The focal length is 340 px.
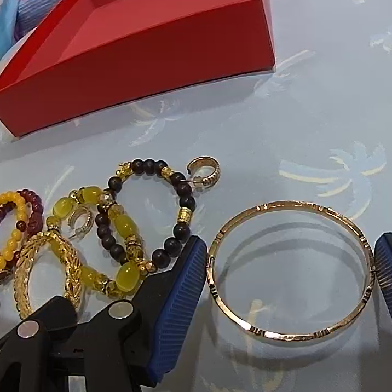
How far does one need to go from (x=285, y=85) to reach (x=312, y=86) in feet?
0.055

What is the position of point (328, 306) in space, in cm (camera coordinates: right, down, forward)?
(4.9, 4.4, 12.0)

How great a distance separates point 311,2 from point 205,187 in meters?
0.186

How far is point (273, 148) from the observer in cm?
16.9

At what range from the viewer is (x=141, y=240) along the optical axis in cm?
16.9

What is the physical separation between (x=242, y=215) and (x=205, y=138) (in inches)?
2.43

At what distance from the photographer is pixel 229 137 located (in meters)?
0.184

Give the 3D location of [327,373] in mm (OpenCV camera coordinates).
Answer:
(44, 67, 107)

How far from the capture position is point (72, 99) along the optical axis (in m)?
0.238

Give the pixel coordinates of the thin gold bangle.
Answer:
(290, 272)

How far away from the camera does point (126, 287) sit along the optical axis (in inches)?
6.04

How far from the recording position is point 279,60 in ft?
0.672

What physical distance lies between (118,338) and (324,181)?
115 millimetres

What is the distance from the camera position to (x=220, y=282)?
0.468 feet

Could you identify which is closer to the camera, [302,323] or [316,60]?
[302,323]

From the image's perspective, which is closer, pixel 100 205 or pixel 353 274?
pixel 353 274

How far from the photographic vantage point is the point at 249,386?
11.6 centimetres

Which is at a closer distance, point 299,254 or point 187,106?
point 299,254
